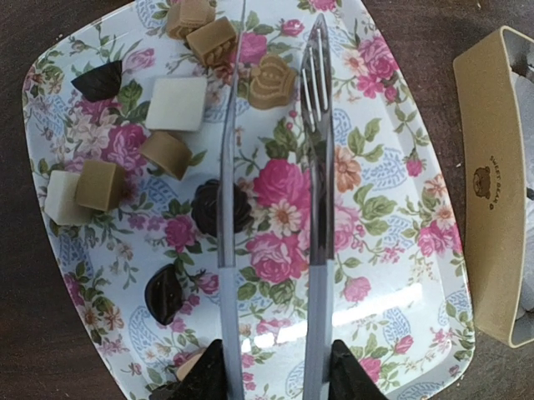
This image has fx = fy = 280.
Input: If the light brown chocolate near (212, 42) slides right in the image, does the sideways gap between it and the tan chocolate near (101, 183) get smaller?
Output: No.
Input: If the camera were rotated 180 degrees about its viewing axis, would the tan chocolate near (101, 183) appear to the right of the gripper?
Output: Yes.
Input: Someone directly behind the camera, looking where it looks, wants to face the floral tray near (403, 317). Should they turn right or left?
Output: Right.
